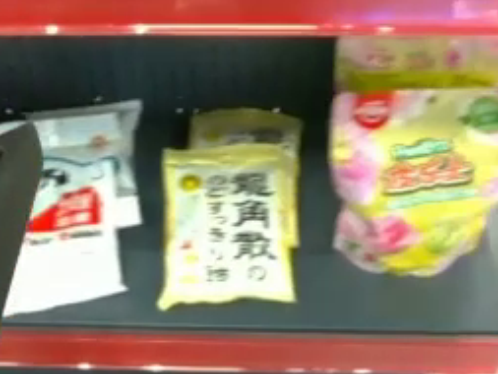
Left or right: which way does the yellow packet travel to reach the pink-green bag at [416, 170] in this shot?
Right.
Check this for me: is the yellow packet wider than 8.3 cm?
Yep.
